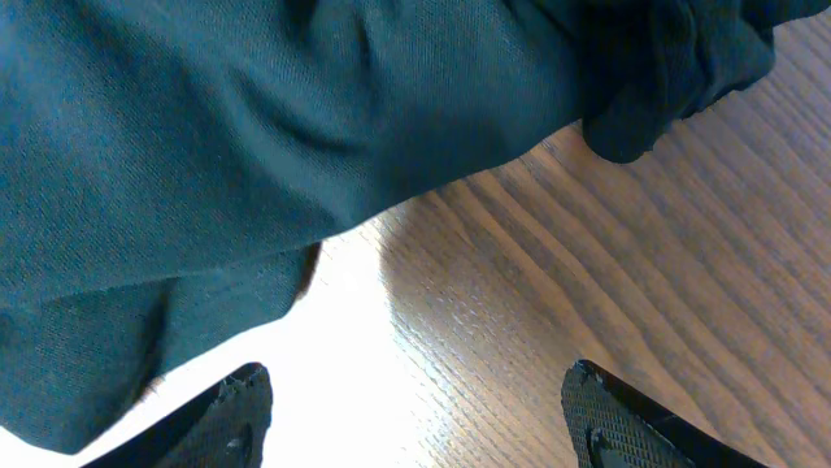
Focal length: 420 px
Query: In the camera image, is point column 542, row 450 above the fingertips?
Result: No.
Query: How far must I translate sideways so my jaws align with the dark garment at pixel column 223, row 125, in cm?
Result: In the left-right direction, the dark garment at pixel column 223, row 125 is displaced from the claw by 5.8 centimeters left.
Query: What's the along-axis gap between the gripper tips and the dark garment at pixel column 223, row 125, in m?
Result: In the pointing direction, the distance still to close between the jaws and the dark garment at pixel column 223, row 125 is 0.056 meters.
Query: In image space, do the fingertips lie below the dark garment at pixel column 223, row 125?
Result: Yes.
